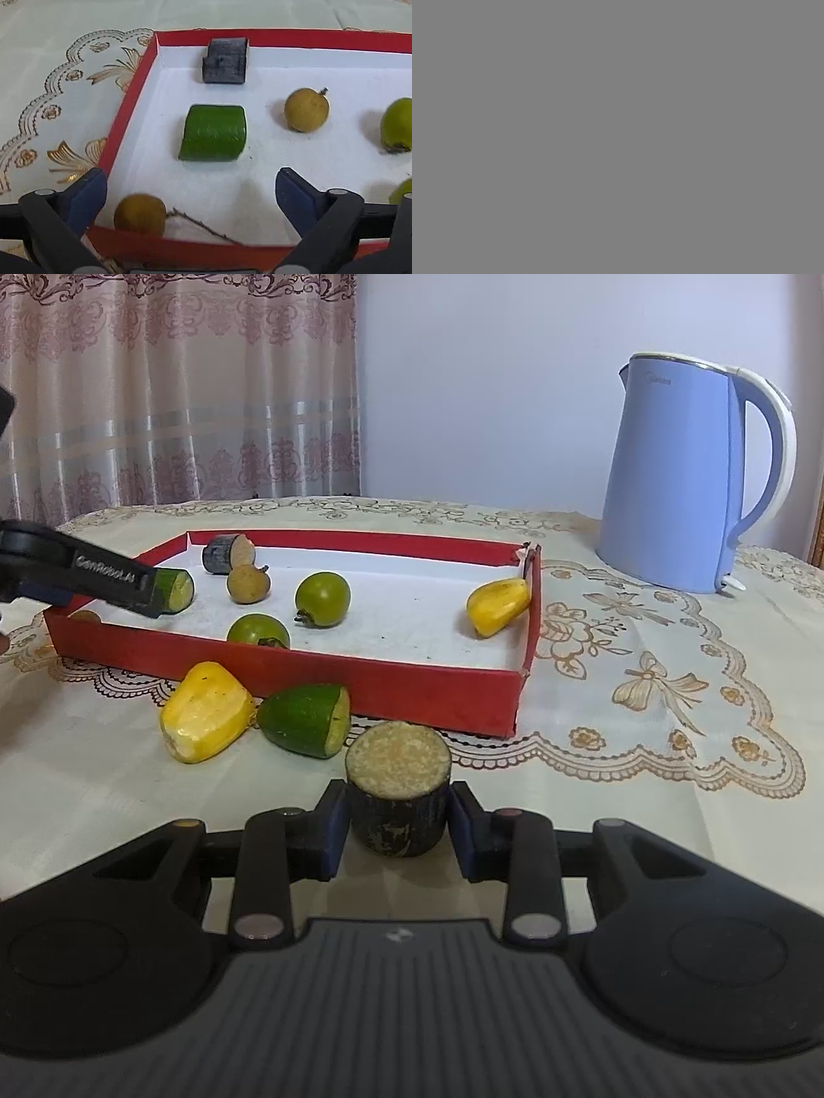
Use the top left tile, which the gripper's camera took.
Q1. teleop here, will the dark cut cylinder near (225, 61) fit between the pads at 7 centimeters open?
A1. yes

